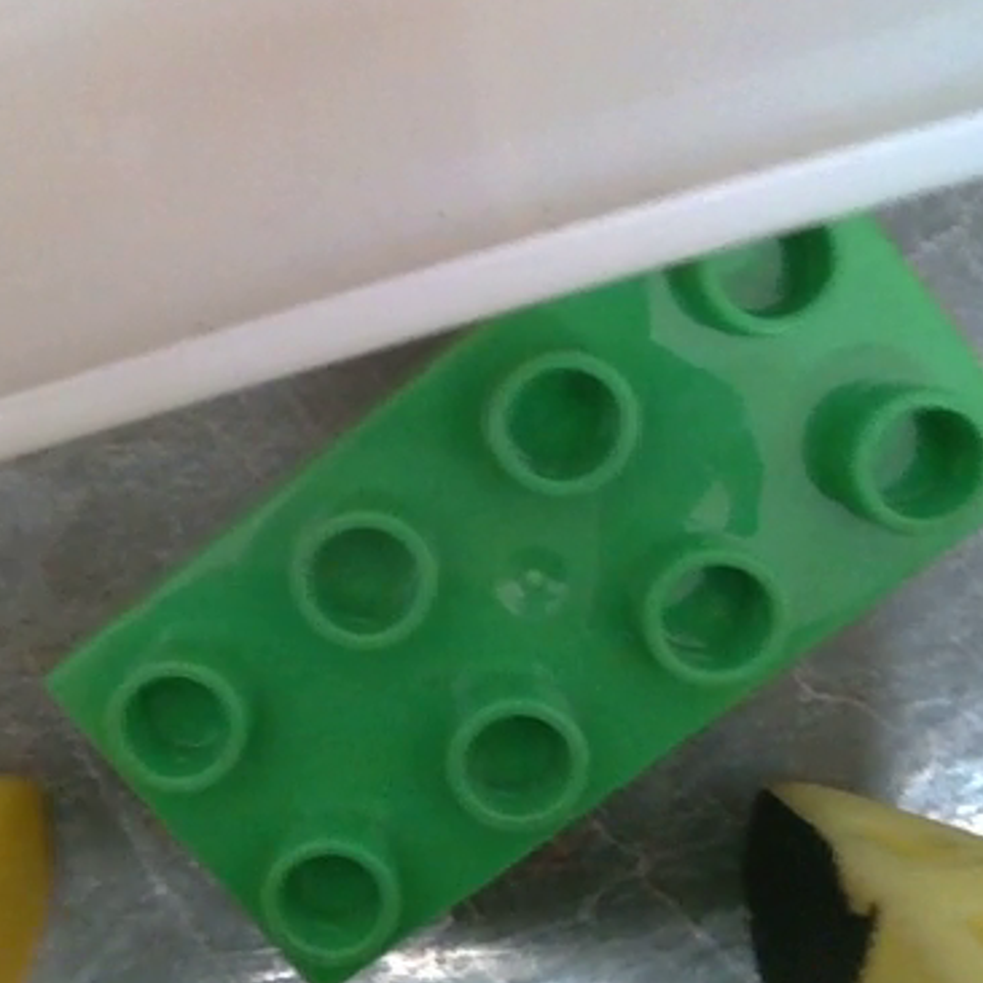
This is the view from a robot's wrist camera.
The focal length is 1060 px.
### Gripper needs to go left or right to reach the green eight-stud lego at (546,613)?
Should be right.

